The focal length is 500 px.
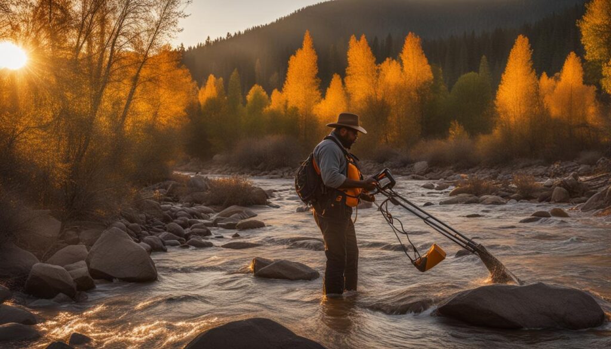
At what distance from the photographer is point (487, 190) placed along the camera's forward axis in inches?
770

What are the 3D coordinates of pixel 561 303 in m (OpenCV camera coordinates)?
(2.74, 1.38, 5.32)

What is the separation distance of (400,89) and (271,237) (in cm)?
2884

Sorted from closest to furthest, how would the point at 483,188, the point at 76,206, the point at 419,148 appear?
the point at 76,206 → the point at 483,188 → the point at 419,148

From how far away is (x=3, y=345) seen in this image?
186 inches

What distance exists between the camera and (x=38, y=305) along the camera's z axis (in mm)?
6168

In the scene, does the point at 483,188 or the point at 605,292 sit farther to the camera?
the point at 483,188

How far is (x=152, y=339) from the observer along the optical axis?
5.18 meters

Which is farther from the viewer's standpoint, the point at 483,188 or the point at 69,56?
the point at 483,188

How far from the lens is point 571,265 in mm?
8227

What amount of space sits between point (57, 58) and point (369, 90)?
29.5 m

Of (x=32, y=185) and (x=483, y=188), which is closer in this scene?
(x=32, y=185)

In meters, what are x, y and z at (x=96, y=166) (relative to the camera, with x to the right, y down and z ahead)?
(-4.47, -0.18, 10.65)

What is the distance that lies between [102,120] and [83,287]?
18.8ft

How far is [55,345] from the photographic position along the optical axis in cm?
415

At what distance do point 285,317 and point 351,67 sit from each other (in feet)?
114

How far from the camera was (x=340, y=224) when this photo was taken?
19.1ft

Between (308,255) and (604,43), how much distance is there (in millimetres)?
22959

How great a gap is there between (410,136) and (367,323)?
3415 cm

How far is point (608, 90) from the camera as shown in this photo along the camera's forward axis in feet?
78.2

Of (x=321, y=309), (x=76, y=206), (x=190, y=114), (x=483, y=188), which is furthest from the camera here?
(x=190, y=114)

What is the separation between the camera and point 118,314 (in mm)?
5980

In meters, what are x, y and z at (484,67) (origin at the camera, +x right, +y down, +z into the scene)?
(21.49, -12.84, 59.91)
